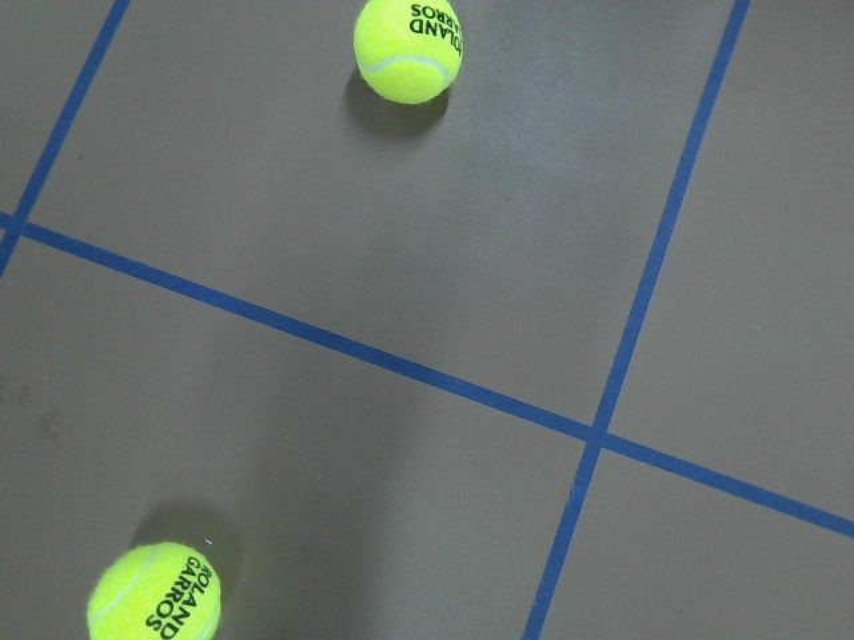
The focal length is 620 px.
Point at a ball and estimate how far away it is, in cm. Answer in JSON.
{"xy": [407, 43], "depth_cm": 35.6}
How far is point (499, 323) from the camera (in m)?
0.400
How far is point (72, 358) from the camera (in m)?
0.393
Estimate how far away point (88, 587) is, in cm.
37.7
